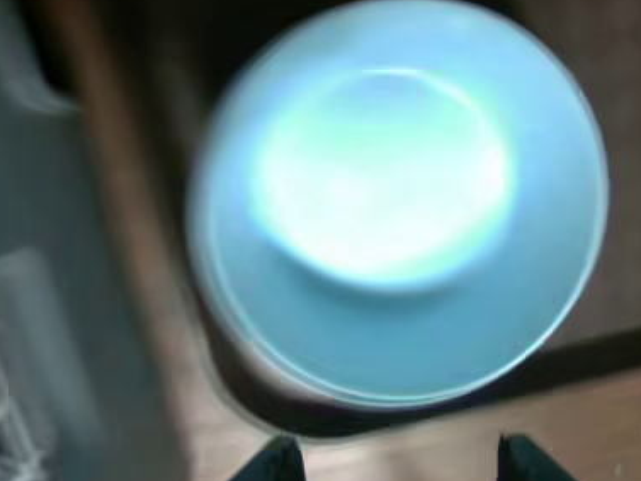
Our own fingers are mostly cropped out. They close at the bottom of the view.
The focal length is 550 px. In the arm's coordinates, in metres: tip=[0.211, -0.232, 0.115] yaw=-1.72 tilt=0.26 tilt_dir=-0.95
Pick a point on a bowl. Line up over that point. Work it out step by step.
Bowl: at (398, 199)
Spot straight below the gripper: (331, 271)
Gap right in the image ≈ 0.025 m
Gap up in the image ≈ 0.027 m
Image right, in the arm's axes = (cos(yaw), sin(yaw)) = (cos(-1.72), sin(-1.72)) = (-0.149, -0.989)
Image up, in the arm's axes = (-sin(yaw), cos(yaw)) = (0.989, -0.149)
Move = gap right × image right + gap up × image up = 0.025 × (-0.149, -0.989) + 0.027 × (0.989, -0.149) = (0.023, -0.029) m
New position = tip + move = (0.211, -0.232) + (0.023, -0.029) = (0.234, -0.261) m
Distance to move = √(0.023² + (-0.029)²) = 0.037 m
Lined up already (within 0.02 m)? 0.037 ≥ 0.02, so no
